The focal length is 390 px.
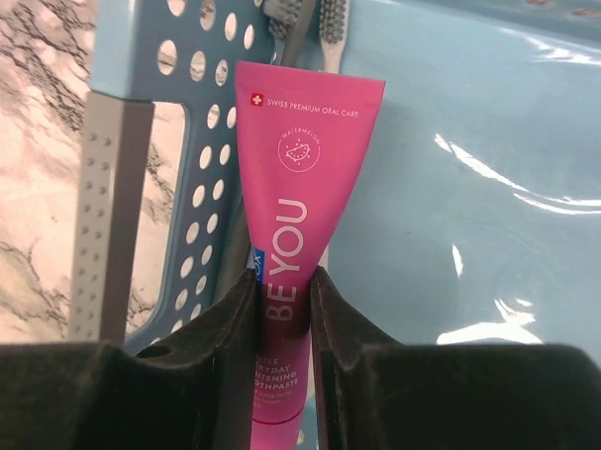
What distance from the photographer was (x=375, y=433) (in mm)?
35

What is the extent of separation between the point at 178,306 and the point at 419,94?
0.128 m

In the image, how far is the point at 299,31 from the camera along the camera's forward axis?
0.469 ft

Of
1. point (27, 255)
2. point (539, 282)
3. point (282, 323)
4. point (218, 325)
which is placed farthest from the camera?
point (27, 255)

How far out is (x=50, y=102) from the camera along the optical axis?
0.630 feet

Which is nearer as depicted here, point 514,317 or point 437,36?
point 437,36

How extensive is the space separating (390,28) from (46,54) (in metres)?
0.162

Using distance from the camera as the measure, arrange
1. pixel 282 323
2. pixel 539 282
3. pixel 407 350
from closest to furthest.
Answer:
1. pixel 407 350
2. pixel 282 323
3. pixel 539 282

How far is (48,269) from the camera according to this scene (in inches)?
8.59

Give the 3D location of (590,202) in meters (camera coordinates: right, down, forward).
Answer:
(0.114, -0.009, 0.151)

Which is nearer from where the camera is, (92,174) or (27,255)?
(92,174)

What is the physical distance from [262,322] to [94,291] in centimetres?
5.3

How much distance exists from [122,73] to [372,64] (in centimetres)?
9.9

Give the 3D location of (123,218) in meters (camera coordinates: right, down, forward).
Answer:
(-0.048, -0.002, 0.105)

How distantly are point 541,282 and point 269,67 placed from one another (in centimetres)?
14.0

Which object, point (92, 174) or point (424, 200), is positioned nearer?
point (92, 174)

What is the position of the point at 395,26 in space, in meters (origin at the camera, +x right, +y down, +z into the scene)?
(0.037, -0.077, 0.149)

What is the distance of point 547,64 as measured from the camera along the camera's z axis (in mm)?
142

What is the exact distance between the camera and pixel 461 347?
34 millimetres

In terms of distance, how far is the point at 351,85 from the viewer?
4.70 inches

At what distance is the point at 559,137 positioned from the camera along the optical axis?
0.482ft

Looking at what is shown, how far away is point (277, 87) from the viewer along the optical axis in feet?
0.389

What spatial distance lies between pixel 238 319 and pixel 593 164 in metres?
0.146
